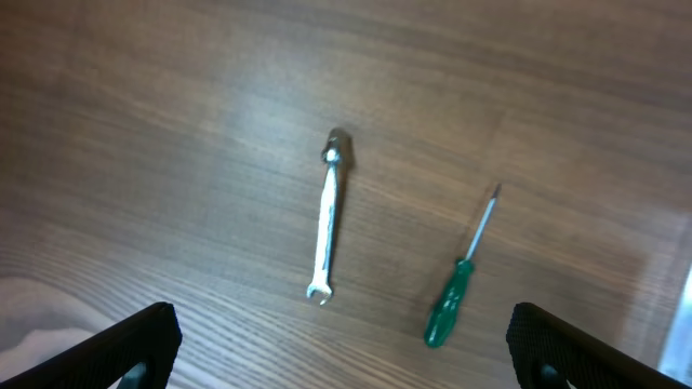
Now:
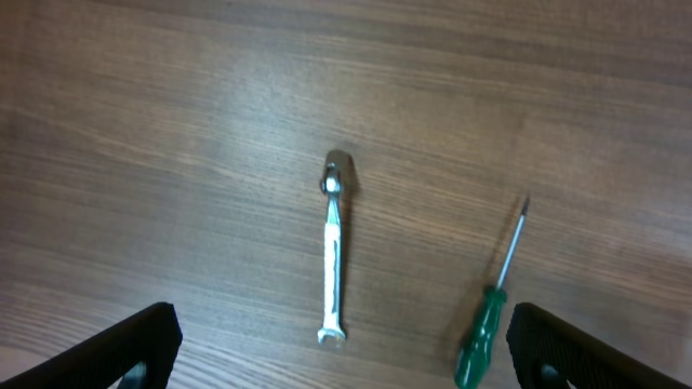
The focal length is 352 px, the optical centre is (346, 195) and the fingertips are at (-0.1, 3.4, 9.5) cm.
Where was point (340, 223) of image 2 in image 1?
[336, 192]
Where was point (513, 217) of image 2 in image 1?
[485, 200]
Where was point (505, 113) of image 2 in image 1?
[485, 111]
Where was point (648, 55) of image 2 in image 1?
[609, 74]
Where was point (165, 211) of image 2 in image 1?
[185, 170]
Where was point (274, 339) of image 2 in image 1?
[268, 291]
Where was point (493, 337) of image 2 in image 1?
[461, 300]
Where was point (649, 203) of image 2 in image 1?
[602, 198]
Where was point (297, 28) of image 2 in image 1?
[315, 24]
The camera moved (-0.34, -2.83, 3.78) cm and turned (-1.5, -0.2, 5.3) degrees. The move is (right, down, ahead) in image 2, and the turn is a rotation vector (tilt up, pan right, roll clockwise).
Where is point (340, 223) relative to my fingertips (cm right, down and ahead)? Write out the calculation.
Match in image 1: (336, 192)
Lens distortion: small
With the camera's turn undone = (336, 192) rotated by (1.5, 0.2, -5.3) degrees = (337, 184)
Disparity in y = 184 - 223 = -39 px
Pixels from centre = 184 - 195 = -11 px
Depth = (focal length · move down - pixels from centre · move ahead) / disparity = (352 · (-2.83) - (-11) · 3.78) / (-39) = (-996.16 - (-41.58)) / (-39) = -954.58 / (-39) = 24.5 cm
Right of the camera = (x - centre x) · depth / focal length = (340 - 346) · 24.5 / 352 = -0.4 cm
Down from the camera = (y - centre y) · depth / focal length = (223 - 195) · 24.5 / 352 = 1.9 cm
From the fingertips = (right, down, depth) - fingertips = (-0.4, 1.9, 24.5) - (-0.1, 3.4, 9.5) = (-0.3, -1.5, 15.0) cm
Is that point where the fingertips would close? no
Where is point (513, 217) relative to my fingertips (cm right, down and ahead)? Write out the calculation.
Match in image 1: (485, 200)
Lens distortion: small
With the camera's turn undone = (485, 200) rotated by (1.5, 0.2, -5.3) degrees = (486, 178)
Disparity in y = 178 - 217 = -39 px
Pixels from centre = 178 - 195 = -17 px
Depth = (focal length · move down - pixels from centre · move ahead) / disparity = (352 · (-2.83) - (-17) · 3.78) / (-39) = (-996.16 - (-64.26)) / (-39) = -931.9 / (-39) = 23.9 cm
Right of the camera = (x - centre x) · depth / focal length = (513 - 346) · 23.9 / 352 = 11.3 cm
Down from the camera = (y - centre y) · depth / focal length = (217 - 195) · 23.9 / 352 = 1.5 cm
From the fingertips = (right, down, depth) - fingertips = (11.3, 1.5, 23.9) - (-0.1, 3.4, 9.5) = (11.4, -1.9, 14.4) cm
Is that point where the fingertips would close? no
